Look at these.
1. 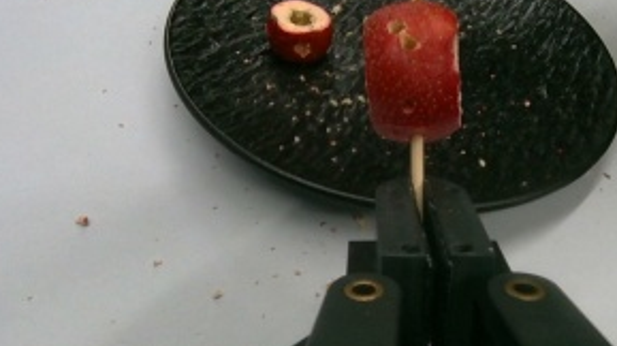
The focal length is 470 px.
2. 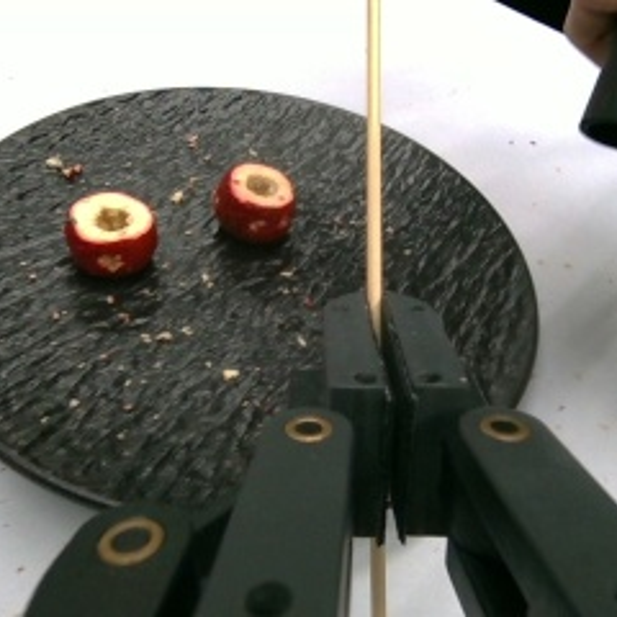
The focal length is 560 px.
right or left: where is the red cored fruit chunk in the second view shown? left
